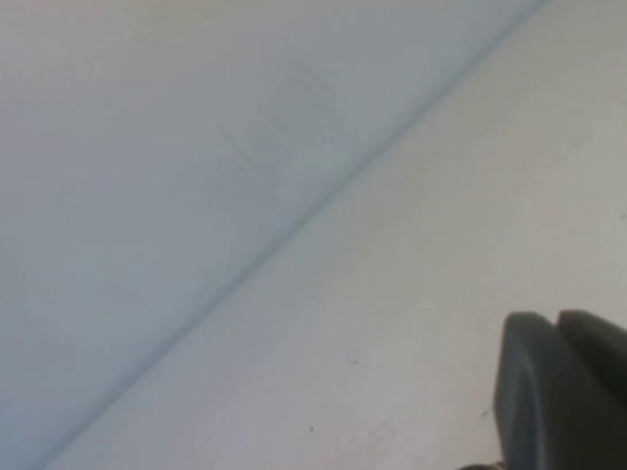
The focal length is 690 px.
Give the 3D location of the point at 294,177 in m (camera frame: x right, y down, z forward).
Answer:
(-0.023, -0.070, 0.841)

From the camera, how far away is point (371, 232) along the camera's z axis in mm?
742

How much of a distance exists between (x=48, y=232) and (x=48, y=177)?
6.7 centimetres

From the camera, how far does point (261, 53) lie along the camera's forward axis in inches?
30.30

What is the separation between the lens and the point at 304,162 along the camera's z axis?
837 millimetres

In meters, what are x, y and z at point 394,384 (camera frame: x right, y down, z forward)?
(0.062, 0.114, 0.527)

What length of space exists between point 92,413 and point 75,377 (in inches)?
2.27

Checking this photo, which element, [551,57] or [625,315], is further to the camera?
[551,57]

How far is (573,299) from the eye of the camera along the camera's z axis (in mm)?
449

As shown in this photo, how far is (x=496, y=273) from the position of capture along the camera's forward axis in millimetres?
528

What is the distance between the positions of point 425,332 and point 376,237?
19.7 cm

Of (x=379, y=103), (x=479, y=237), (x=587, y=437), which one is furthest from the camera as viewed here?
(x=379, y=103)

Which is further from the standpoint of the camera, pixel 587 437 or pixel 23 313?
pixel 23 313

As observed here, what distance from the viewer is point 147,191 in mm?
800

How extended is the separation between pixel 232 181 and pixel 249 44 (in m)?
0.159

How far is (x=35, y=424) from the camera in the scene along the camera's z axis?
90.4cm

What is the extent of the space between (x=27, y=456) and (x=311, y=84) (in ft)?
2.044

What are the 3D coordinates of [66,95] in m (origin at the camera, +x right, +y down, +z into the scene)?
(-0.266, -0.150, 0.741)

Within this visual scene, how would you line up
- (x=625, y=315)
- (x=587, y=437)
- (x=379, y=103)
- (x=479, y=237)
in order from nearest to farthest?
(x=587, y=437), (x=625, y=315), (x=479, y=237), (x=379, y=103)

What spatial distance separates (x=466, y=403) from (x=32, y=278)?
0.566 metres

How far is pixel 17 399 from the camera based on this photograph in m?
0.881

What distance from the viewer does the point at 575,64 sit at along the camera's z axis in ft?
2.173

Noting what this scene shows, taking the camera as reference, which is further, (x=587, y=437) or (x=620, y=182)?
(x=620, y=182)
